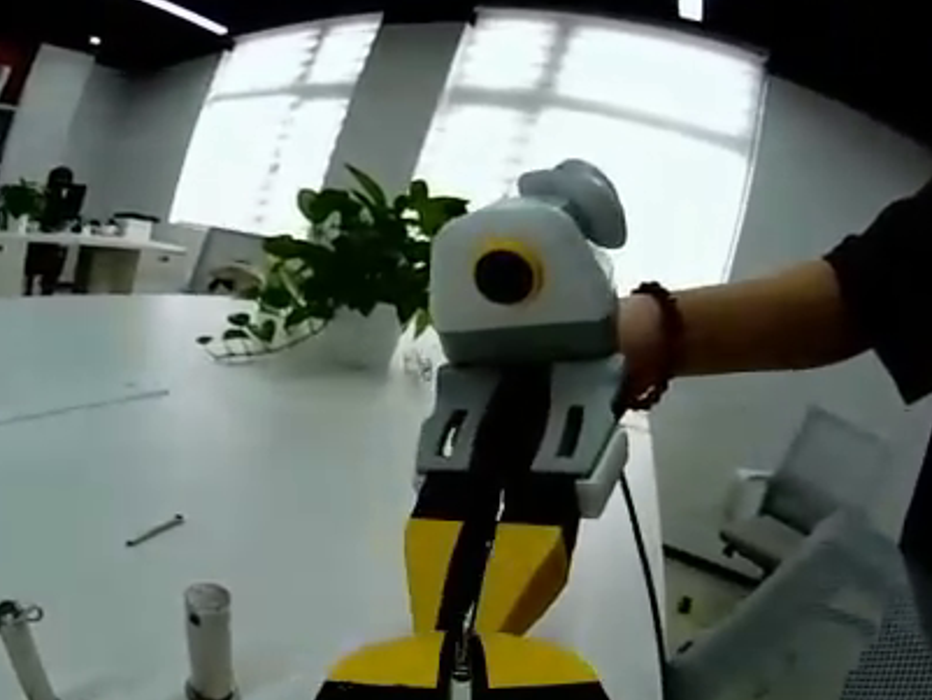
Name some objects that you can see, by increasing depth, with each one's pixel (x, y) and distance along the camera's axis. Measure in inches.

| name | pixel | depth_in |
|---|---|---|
| green potted plant | [359, 277] | 31.0 |
| gray mesh chair | [830, 466] | 65.4 |

